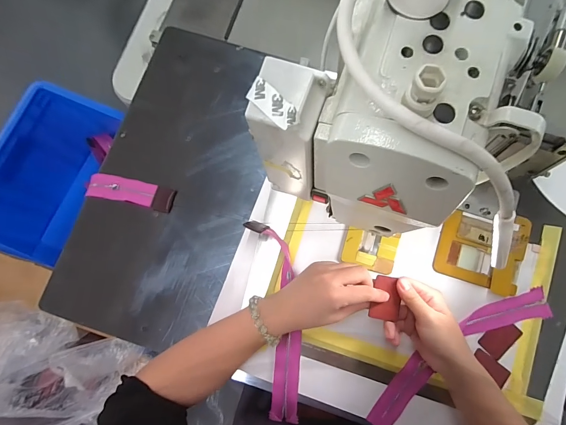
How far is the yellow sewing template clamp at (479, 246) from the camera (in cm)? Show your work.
Edges: (439, 238), (523, 259)
Actual size ≈ 11.6 cm
Apparent size = √((523 - 439)² + (259 - 238)²) = 87 px
Focal length ≈ 320 px
Depth = focal length × actual size / apparent size = 320 × 11.6 / 87 = 42.7 cm
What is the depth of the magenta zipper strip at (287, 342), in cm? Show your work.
Edges: (265, 223), (292, 423)
Actual size ≈ 27.0 cm
Apparent size = √((292 - 265)² + (423 - 223)²) = 202 px
Depth = focal length × actual size / apparent size = 320 × 27.0 / 202 = 42.8 cm
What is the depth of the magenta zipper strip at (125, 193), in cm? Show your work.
Edges: (87, 184), (173, 202)
Actual size ≈ 12.5 cm
Apparent size = √((173 - 87)² + (202 - 184)²) = 88 px
Depth = focal length × actual size / apparent size = 320 × 12.5 / 88 = 45.5 cm
